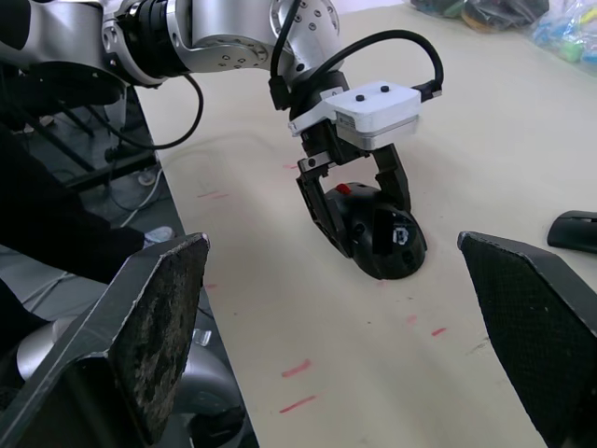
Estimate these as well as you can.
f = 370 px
<question>what's the real distance pixel (x=393, y=148) to pixel (x=412, y=246)
Reply in plain English.</question>
<answer>About 3.2 inches, straight-line.</answer>
<question>depth check: pixel (x=412, y=246) beyond pixel (x=240, y=396)? Reply YES or NO.</question>
<answer>YES</answer>
<question>Estimate the camera's range to pixel (x=393, y=148). Reply in plain English.</question>
<answer>Approximately 11.5 inches.</answer>
<question>Find the distance between pixel (x=340, y=318) and the camera. Reply in plain English.</question>
<answer>The camera is 10.1 inches from pixel (x=340, y=318).</answer>
<question>what is distance of pixel (x=404, y=223) to the camera
Reply in plain English.</question>
<answer>About 11.2 inches from the camera.</answer>
<question>What depth does the camera see pixel (x=87, y=89) at? Reply in plain English.</question>
<answer>It's 12.0 inches away.</answer>
<question>Is pixel (x=343, y=257) nearer than 20 inches to the camera or not? Reply YES or NO.</question>
<answer>YES</answer>
